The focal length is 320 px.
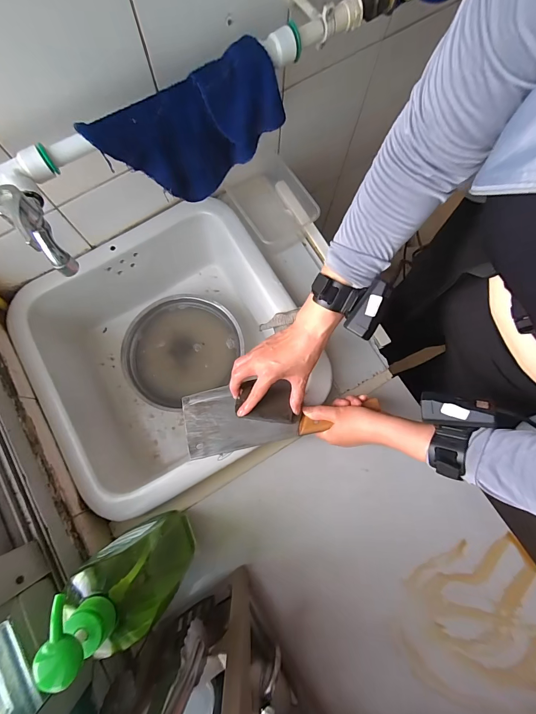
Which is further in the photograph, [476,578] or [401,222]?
[476,578]

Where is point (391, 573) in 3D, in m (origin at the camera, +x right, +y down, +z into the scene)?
(0.189, 0.334, 0.499)

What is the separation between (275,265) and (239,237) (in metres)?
0.09

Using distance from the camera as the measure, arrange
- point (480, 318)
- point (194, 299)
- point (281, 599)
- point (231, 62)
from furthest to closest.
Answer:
point (194, 299) → point (281, 599) → point (480, 318) → point (231, 62)

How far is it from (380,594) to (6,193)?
68.3cm

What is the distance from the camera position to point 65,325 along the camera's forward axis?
2.114 ft

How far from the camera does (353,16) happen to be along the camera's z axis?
403mm

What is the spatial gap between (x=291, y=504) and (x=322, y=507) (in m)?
0.05

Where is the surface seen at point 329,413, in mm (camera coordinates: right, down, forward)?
(87, 83, 469)

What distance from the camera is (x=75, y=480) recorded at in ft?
1.58

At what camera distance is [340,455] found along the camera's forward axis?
54.1 cm

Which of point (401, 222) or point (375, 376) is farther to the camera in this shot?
point (375, 376)

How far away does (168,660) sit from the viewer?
1.318ft

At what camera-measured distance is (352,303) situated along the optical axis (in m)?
0.40

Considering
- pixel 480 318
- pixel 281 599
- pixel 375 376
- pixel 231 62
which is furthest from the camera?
pixel 375 376

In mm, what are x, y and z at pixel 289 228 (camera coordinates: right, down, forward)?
(39, -250, 634)

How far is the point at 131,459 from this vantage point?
24.64 inches

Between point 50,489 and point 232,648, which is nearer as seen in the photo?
point 232,648

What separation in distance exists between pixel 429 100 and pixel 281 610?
2.063ft

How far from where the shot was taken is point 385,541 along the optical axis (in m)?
0.51

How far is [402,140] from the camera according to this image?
306 millimetres

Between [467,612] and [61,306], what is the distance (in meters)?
0.83

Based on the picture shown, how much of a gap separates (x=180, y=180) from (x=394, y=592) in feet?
2.24
